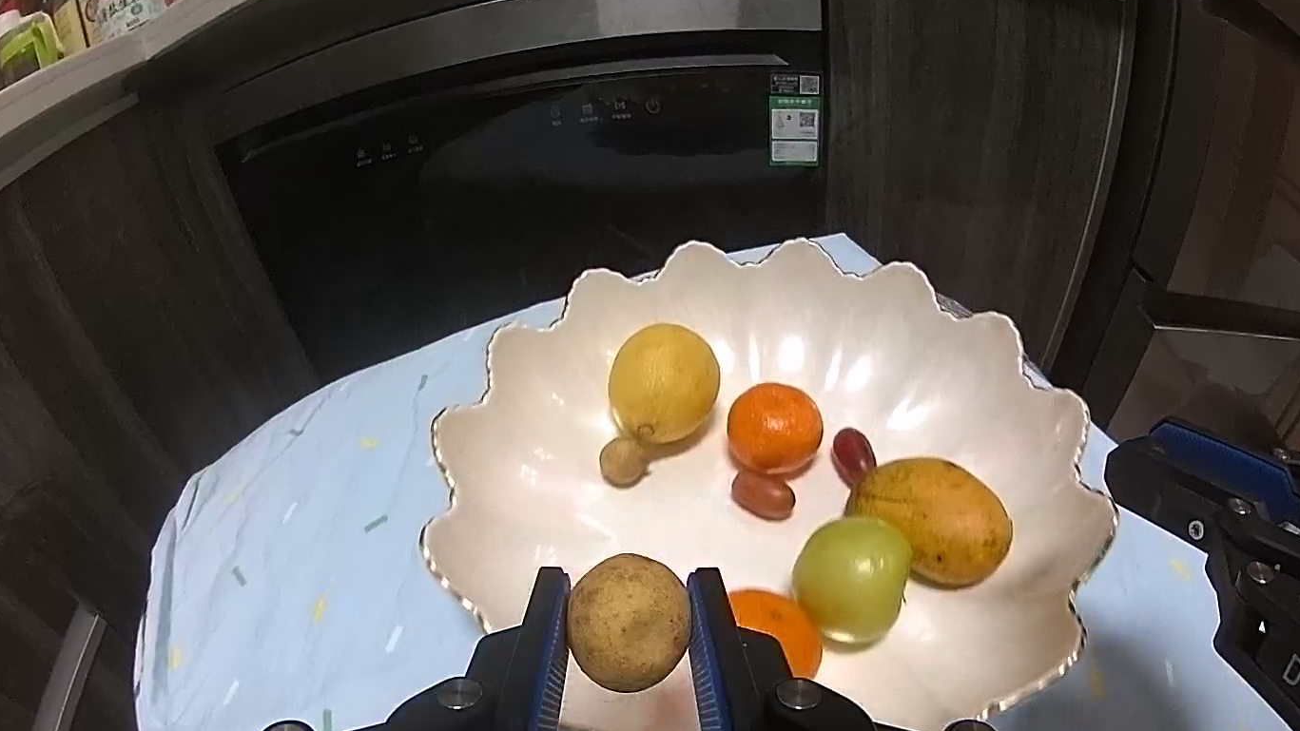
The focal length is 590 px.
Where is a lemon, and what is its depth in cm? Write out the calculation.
Position in the image: (662, 383)
Endpoints: (641, 443), (684, 326)
Apparent size = √((684 - 641)² + (443 - 326)²) = 125 px
Actual size ≈ 6.0 cm
Distance from the camera = focal length × actual size / apparent size = 590 × 6.0 / 125 = 28.3 cm
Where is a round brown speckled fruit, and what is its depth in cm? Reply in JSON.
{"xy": [629, 625], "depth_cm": 10.3}
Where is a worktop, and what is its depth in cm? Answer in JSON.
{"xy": [283, 550], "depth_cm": 27.6}
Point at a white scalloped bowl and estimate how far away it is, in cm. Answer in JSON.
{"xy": [948, 332], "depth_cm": 26.6}
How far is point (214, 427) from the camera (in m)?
0.52
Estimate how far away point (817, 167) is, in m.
0.45
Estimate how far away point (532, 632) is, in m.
0.09
